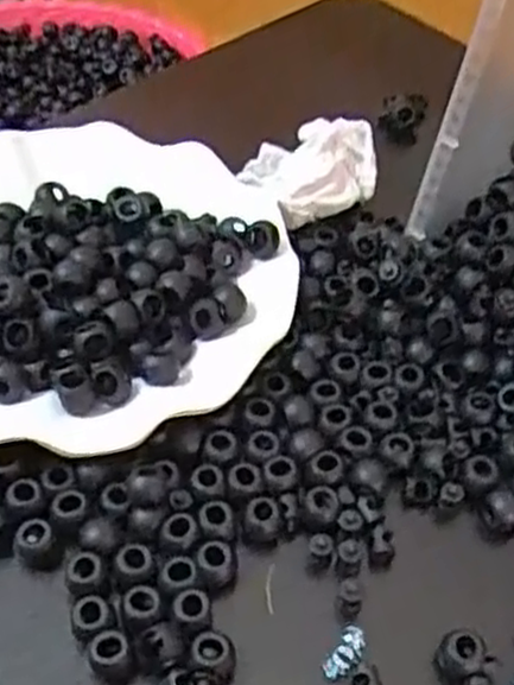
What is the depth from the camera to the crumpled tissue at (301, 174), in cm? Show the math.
Edges: (239, 180), (370, 124)
Real span across the line of sight ~ 6.6 cm
Span in the image = sqrt((370 - 239)**2 + (180 - 124)**2) = 142 px
Focal length ~ 870 px
Distance from the camera = focal length * real span / span in the image = 870 * 6.6 / 142 = 40.4 cm
